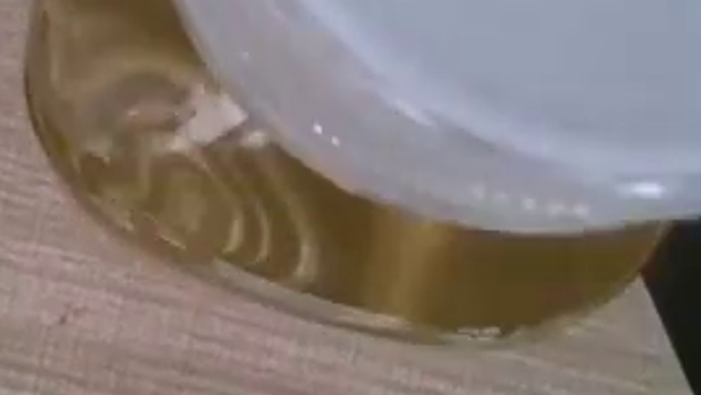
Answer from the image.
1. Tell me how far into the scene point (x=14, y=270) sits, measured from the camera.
18.9 centimetres, roughly.
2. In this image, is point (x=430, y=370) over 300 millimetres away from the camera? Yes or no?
No
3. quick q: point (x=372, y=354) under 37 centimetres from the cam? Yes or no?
Yes
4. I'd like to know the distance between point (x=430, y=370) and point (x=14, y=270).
9.9 centimetres or so.
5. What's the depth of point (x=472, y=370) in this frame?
21.2 centimetres from the camera.
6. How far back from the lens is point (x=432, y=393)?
21.1 centimetres.
